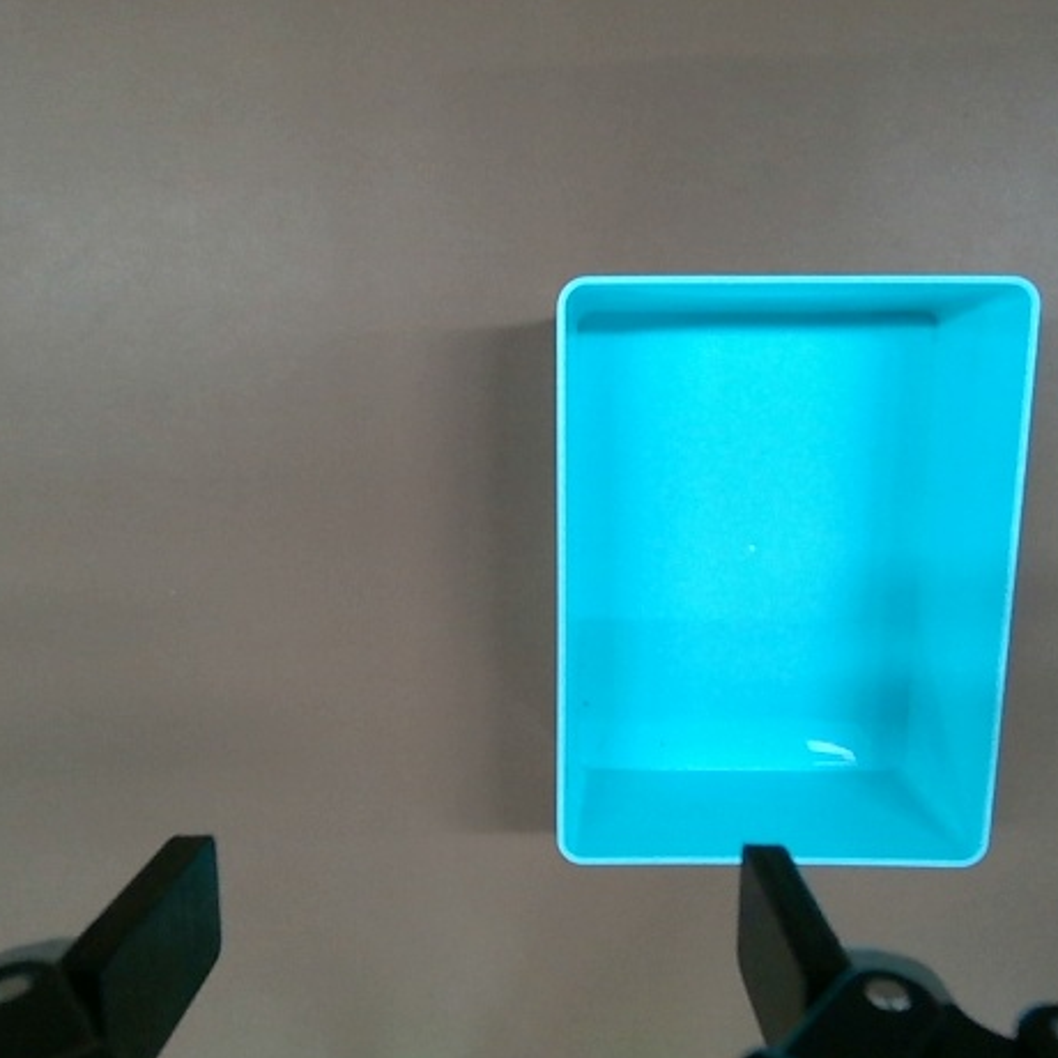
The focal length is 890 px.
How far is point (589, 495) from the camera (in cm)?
55.4
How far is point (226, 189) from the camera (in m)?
0.533
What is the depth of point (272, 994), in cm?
62.4
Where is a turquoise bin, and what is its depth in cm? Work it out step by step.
Pixel: (794, 451)
Edge pixels: (560, 571), (1013, 571)
Apparent span = 1013 - 560 = 453 px
True span ≈ 25.6 cm
Distance from the camera = focal length * true span / apparent span = 890 * 25.6 / 453 = 50.3 cm
